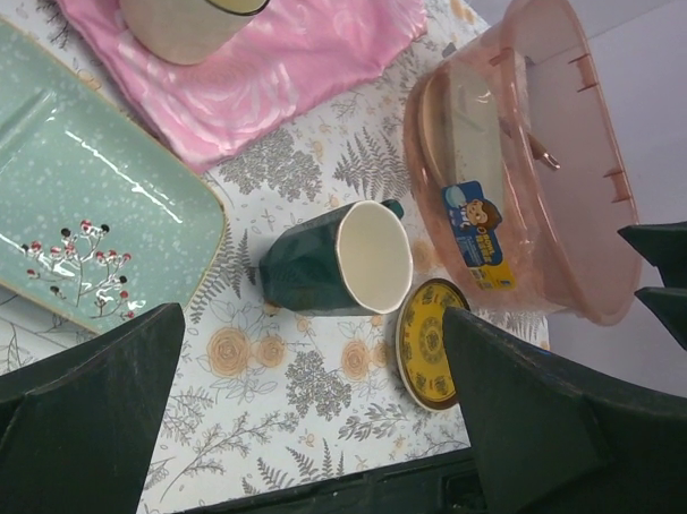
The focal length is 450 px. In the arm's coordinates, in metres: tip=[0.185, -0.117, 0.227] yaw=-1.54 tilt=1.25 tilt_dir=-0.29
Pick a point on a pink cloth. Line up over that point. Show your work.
Pink cloth: pixel (320, 41)
Where the gripper would land: (101, 343)
Offset right in the image ≈ 0.175 m
Offset up in the image ≈ 0.325 m
Image right, in the arm's axes = (cos(yaw), sin(yaw)) = (cos(-1.54), sin(-1.54)) = (0.031, -1.000)
Image up, in the arm's axes = (-sin(yaw), cos(yaw)) = (1.000, 0.031)
Move = offset right · image right + offset up · image up = 0.175 · (0.031, -1.000) + 0.325 · (1.000, 0.031) = (0.330, -0.165) m
New position = tip + move = (0.185, -0.117) + (0.330, -0.165) = (0.515, -0.282) m
Length of the move = √(0.330² + (-0.165)²) = 0.369 m
Lined up before the move (within 0.02 m)? 0.369 ≥ 0.02, so no
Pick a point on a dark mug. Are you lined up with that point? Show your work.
Dark mug: pixel (340, 264)
Where the gripper would land: (101, 343)
Offset right in the image ≈ 0.107 m
Offset up in the image ≈ 0.053 m
Image right, in the arm's axes = (cos(yaw), sin(yaw)) = (cos(-1.54), sin(-1.54)) = (0.031, -1.000)
Image up, in the arm's axes = (-sin(yaw), cos(yaw)) = (1.000, 0.031)
Move = offset right · image right + offset up · image up = 0.107 · (0.031, -1.000) + 0.053 · (1.000, 0.031) = (0.056, -0.105) m
New position = tip + move = (0.185, -0.117) + (0.056, -0.105) = (0.241, -0.222) m
Length of the move = √(0.056² + (-0.105)²) = 0.119 m
Lined up (within 0.02 m)? 0.119 ≥ 0.02, so no
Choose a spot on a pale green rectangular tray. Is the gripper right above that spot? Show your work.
Pale green rectangular tray: pixel (83, 216)
Where the gripper would land: (101, 343)
Offset right in the image ≈ -0.023 m
Offset up in the image ≈ 0.083 m
Image right, in the arm's axes = (cos(yaw), sin(yaw)) = (cos(-1.54), sin(-1.54)) = (0.031, -1.000)
Image up, in the arm's axes = (-sin(yaw), cos(yaw)) = (1.000, 0.031)
Move = offset right · image right + offset up · image up = -0.023 · (0.031, -1.000) + 0.083 · (1.000, 0.031) = (0.082, 0.026) m
New position = tip + move = (0.185, -0.117) + (0.082, 0.026) = (0.267, -0.091) m
Length of the move = √(0.082² + 0.026²) = 0.086 m
Lined up (within 0.02 m)? 0.086 ≥ 0.02, so no
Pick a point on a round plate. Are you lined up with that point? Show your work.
Round plate: pixel (423, 366)
Where the gripper would land: (101, 343)
Offset right in the image ≈ 0.348 m
Offset up in the image ≈ -0.010 m
Image right, in the arm's axes = (cos(yaw), sin(yaw)) = (cos(-1.54), sin(-1.54)) = (0.031, -1.000)
Image up, in the arm's axes = (-sin(yaw), cos(yaw)) = (1.000, 0.031)
Move = offset right · image right + offset up · image up = 0.348 · (0.031, -1.000) + (-0.010) · (1.000, 0.031) = (0.001, -0.348) m
New position = tip + move = (0.185, -0.117) + (0.001, -0.348) = (0.186, -0.465) m
Length of the move = √(0.001² + (-0.348)²) = 0.348 m
Lined up (within 0.02 m)? 0.348 ≥ 0.02, so no
